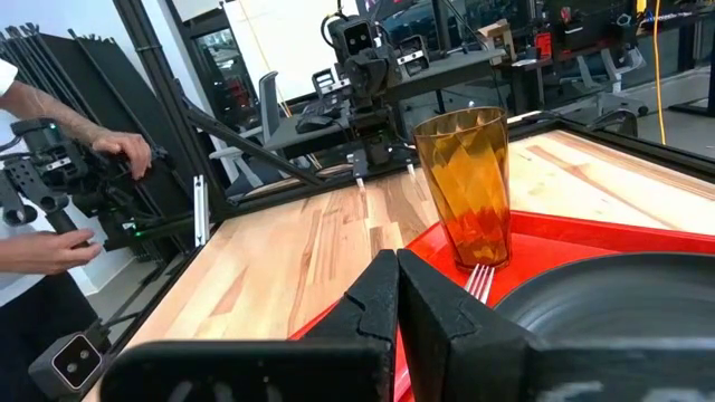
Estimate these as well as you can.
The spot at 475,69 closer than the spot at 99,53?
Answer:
Yes.
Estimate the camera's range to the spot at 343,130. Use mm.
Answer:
1108
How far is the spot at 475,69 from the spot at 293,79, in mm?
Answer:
2596
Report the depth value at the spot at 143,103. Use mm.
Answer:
2851
